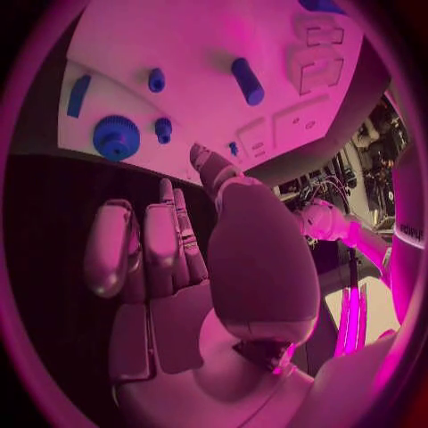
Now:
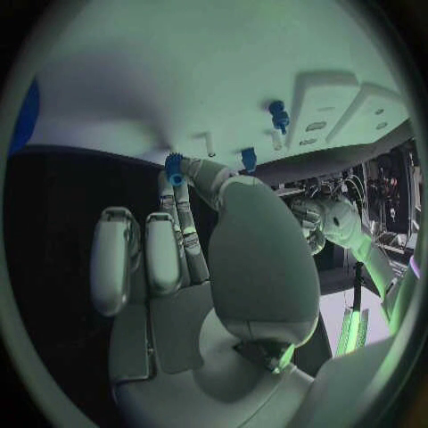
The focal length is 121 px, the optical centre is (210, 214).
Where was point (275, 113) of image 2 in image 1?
[230, 147]
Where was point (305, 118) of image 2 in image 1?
[248, 144]
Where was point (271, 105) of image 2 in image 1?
[229, 144]
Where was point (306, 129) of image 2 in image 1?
[253, 148]
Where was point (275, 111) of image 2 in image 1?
[230, 147]
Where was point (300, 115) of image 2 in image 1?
[244, 144]
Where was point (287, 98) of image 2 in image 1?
[235, 139]
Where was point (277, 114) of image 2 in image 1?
[231, 148]
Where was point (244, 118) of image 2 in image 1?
[218, 152]
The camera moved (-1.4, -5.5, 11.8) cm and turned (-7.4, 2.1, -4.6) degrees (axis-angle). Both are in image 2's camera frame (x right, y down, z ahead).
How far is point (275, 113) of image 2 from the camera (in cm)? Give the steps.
Match in image 1: (230, 147)
Lens distortion: too large to triangulate
Estimated depth ≈ 7.7 cm
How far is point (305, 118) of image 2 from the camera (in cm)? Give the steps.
Match in image 1: (248, 144)
Lens distortion: too large to triangulate
Estimated depth ≈ 7.7 cm
